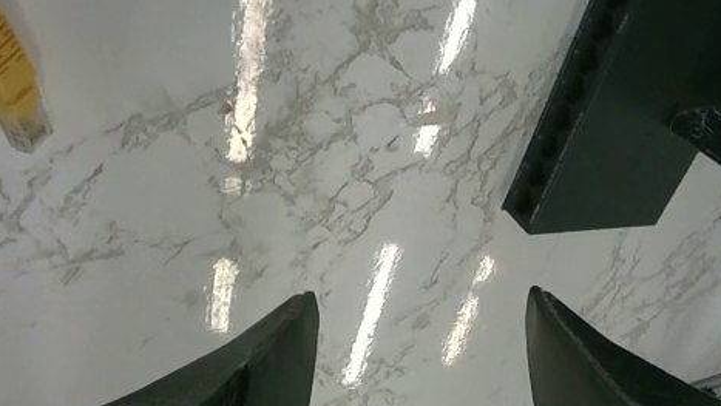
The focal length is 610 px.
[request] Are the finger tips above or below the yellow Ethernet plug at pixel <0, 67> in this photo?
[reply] Below
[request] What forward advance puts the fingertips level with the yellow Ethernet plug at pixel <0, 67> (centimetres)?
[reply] About 5.6 cm
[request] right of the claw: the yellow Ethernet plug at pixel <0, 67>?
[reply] No
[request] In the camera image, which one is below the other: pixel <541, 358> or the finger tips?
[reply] Pixel <541, 358>
